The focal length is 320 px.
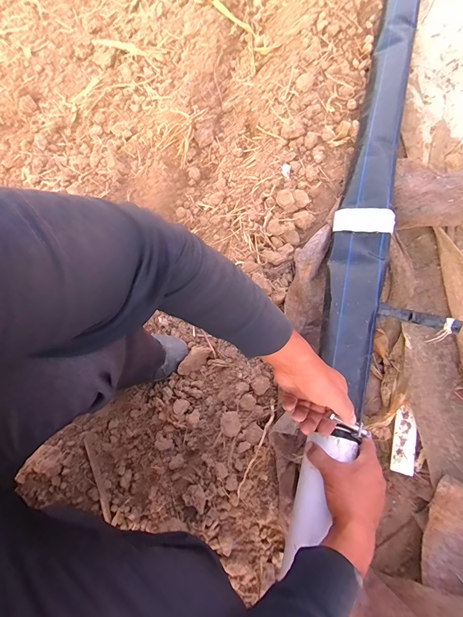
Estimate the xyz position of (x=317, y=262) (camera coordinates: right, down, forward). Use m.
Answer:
(0.185, -0.100, 0.699)

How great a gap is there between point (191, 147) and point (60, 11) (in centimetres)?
82.7

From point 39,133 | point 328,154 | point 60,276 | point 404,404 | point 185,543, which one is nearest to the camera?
point 60,276

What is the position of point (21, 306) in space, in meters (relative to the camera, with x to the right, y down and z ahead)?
(-0.114, -0.001, 0.176)

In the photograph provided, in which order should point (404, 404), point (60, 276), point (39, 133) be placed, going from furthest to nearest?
point (39, 133) > point (404, 404) > point (60, 276)

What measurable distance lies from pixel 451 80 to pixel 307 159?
525mm

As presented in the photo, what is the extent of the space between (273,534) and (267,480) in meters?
0.090

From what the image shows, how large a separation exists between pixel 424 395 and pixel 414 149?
602 mm

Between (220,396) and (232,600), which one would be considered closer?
(232,600)

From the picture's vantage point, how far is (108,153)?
903 mm

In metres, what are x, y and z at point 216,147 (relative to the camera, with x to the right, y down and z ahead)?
(-0.042, -0.462, 0.924)

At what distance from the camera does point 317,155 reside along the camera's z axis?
2.695ft

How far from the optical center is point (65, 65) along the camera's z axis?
1.058 metres

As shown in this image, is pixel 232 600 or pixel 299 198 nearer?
pixel 232 600

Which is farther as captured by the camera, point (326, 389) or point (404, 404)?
point (404, 404)

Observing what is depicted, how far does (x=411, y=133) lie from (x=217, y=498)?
964mm

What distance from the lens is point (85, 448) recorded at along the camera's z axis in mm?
649

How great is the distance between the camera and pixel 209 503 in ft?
1.872

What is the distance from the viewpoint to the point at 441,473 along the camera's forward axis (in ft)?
1.847

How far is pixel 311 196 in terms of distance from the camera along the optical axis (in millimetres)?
798

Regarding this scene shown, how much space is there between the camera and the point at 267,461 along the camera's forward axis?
1.956ft

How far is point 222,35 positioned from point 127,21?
1.234 ft

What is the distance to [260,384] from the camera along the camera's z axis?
0.617 metres
